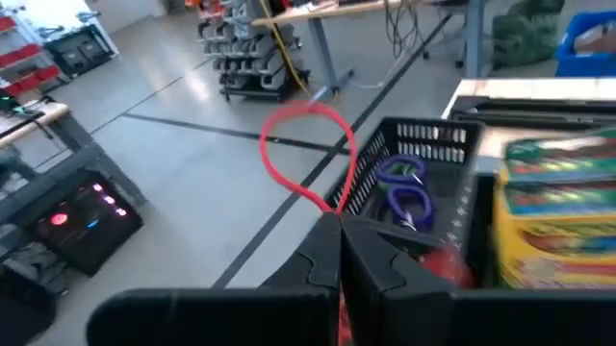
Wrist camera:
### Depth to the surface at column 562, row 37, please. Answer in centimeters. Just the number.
214.7

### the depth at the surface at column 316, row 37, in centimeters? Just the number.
254.3

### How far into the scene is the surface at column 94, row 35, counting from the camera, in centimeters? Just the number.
607.9

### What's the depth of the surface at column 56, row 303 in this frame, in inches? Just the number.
71.9

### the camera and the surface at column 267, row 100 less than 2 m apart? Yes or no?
no

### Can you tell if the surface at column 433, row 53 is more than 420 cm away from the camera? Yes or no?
no

